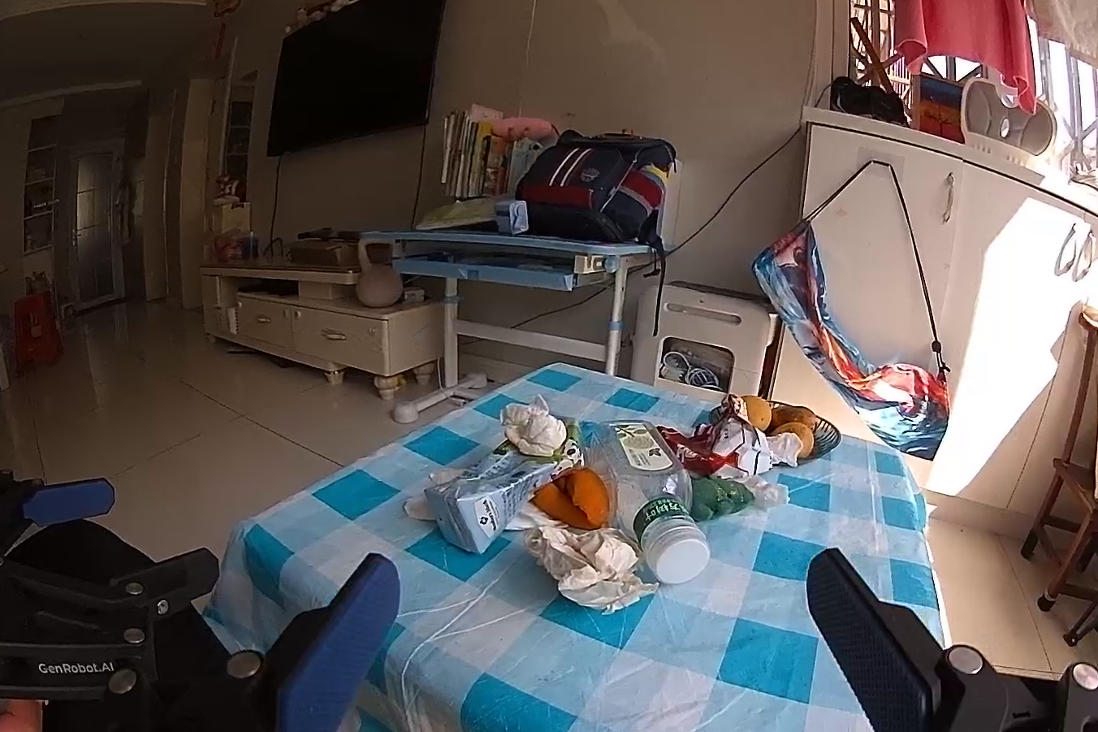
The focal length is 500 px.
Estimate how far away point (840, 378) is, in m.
1.092
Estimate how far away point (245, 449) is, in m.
1.202
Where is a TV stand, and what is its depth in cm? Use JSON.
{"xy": [320, 327], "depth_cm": 161.8}
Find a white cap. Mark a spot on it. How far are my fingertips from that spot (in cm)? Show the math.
Where the fingertips would meet: at (607, 557), depth ≈ 12.9 cm
White cap: at (676, 554), depth ≈ 29.8 cm
Ahead = object depth - fingertip depth = 29.8 - 12.9 = 16.9 cm
Right of the fingertips ≈ 4.4 cm
Down from the fingertips ≈ 4.6 cm
Straight-line distance = √(ahead² + right² + down²) = √(16.9² + 4.4² + 4.6²) = 18.1 cm
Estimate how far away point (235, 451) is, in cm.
118.6
